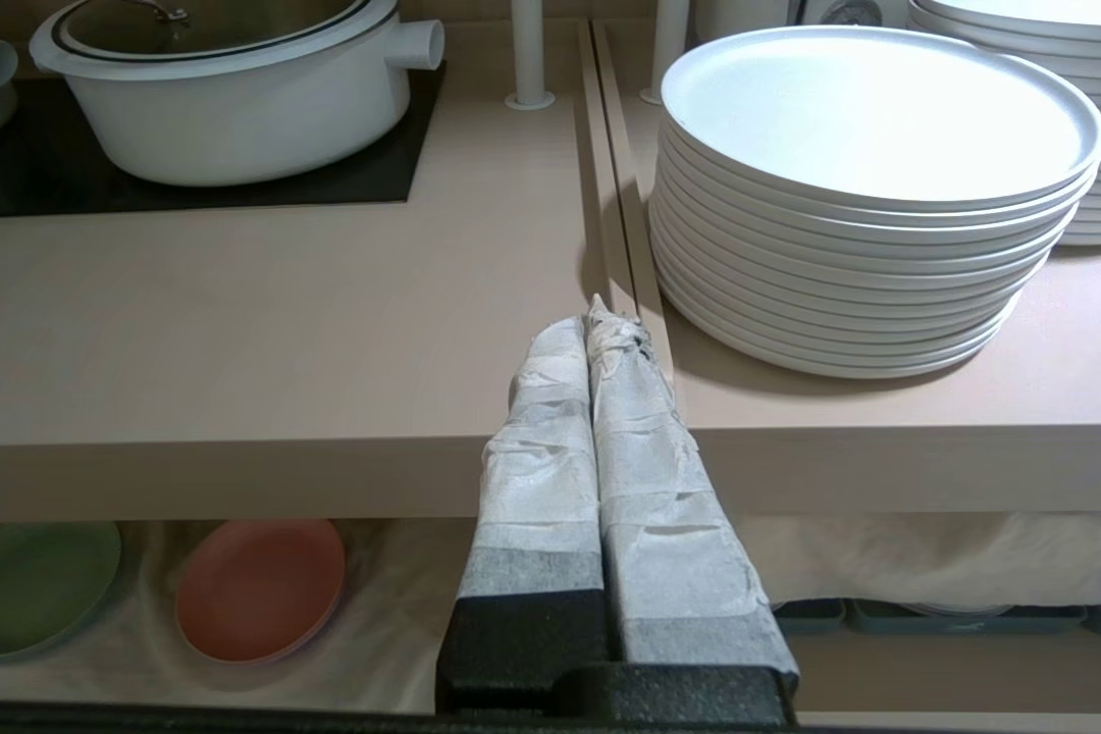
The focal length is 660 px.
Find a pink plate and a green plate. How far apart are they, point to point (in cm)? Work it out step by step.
Pink plate: at (259, 585), depth: about 76.1 cm
Green plate: at (29, 585), depth: about 77.4 cm
Offset across the image: about 28.3 cm
Depth offset = 77.4 - 76.1 = 1.3 cm
Distance = sqrt(offset across the image^2 + depth offset^2) = sqrt(28.3^2 + 1.3^2) = 28.3 cm
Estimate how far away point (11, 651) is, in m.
0.712
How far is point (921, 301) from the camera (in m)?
0.343
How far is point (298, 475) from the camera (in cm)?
40.3
